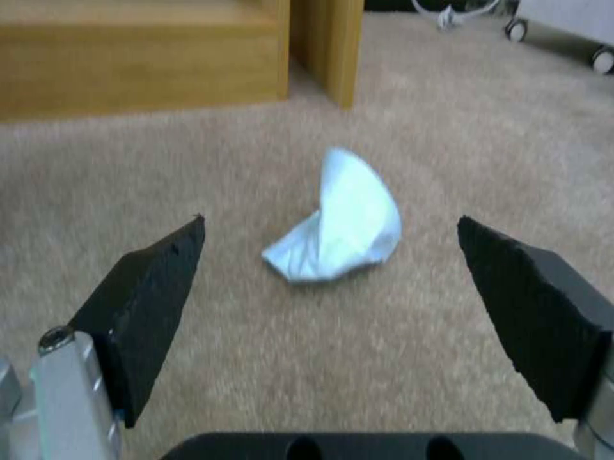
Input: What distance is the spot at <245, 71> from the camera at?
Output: Somewhere near 48.1 centimeters.
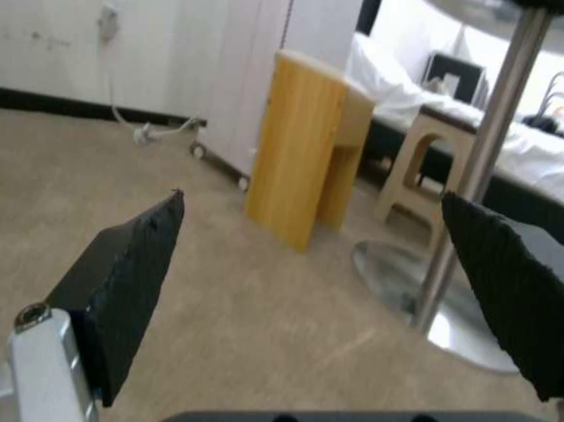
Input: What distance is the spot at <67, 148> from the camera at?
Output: Somewhere near 98.7 centimeters.
